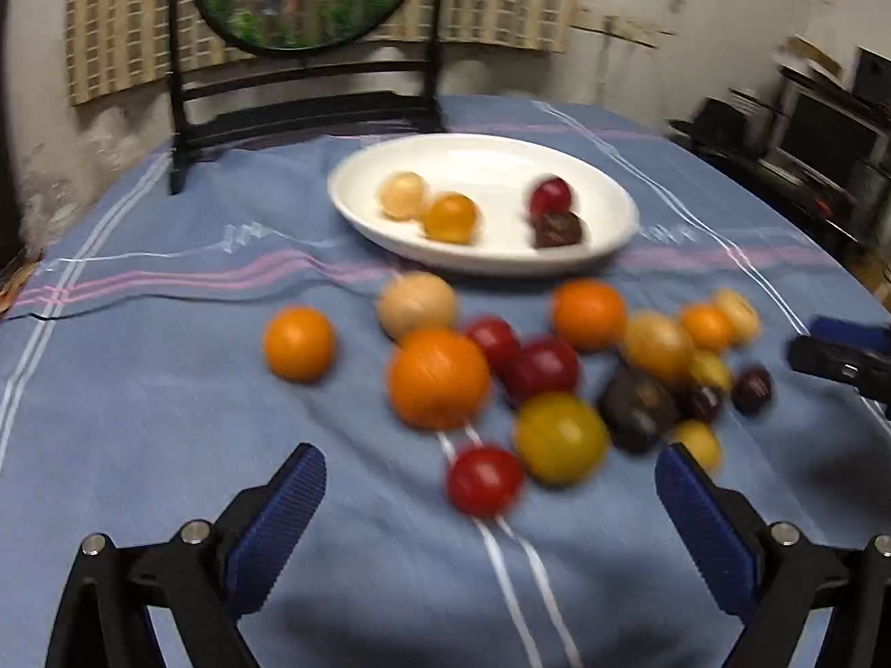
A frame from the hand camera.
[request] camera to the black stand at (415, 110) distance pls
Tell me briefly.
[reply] 50 cm or so.
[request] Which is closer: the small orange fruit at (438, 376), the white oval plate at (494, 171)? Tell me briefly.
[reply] Going with the small orange fruit.
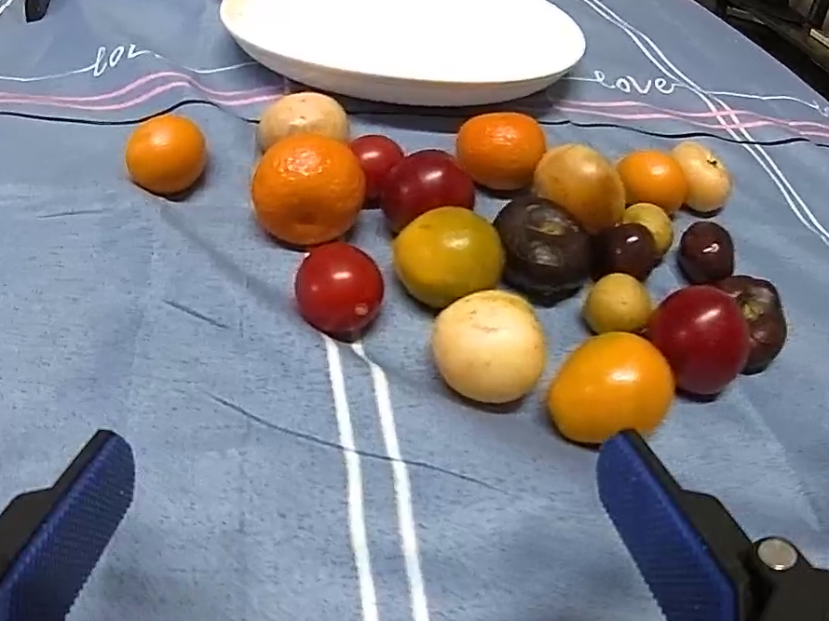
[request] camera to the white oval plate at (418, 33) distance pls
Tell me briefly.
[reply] 40 cm or so.
